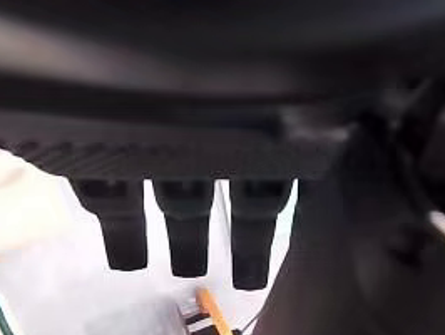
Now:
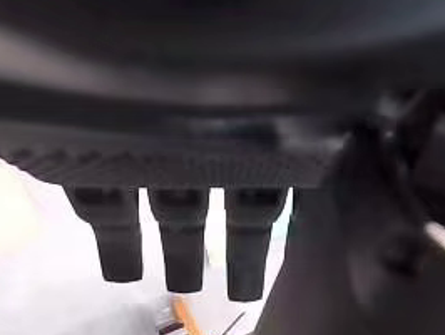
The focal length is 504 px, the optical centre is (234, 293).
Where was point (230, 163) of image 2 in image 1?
on the gripper
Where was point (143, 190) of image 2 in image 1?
on the gripper
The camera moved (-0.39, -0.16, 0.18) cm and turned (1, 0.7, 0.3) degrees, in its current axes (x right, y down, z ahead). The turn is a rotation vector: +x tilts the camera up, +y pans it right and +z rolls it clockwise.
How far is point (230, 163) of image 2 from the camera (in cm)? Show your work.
Same point in image 1: it moves with the camera, so can't triangulate
Depth by eye ≈ 7.0 cm
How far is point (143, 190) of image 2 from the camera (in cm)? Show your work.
Same point in image 1: it moves with the camera, so can't triangulate
Depth by eye ≈ 6.0 cm
